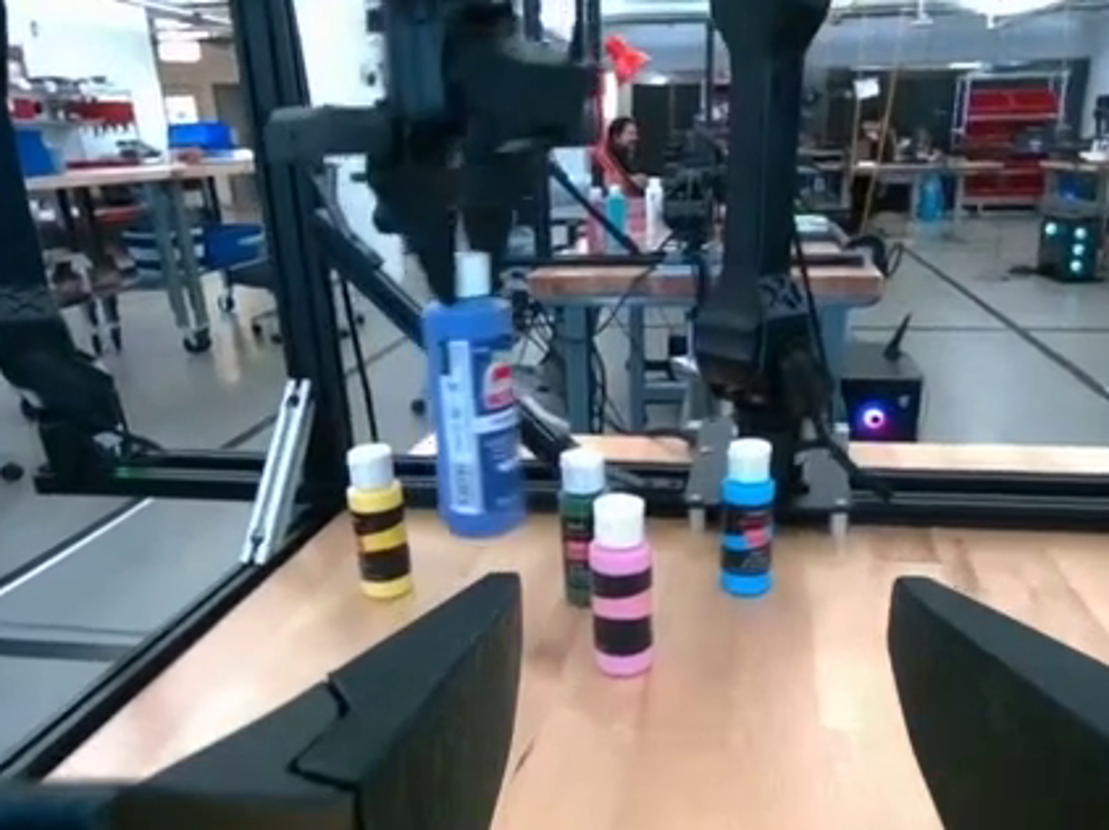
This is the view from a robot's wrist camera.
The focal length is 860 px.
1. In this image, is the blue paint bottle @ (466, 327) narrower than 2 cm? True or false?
false
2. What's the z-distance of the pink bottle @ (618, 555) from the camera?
45.3 cm
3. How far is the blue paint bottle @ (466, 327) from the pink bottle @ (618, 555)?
14.8 cm
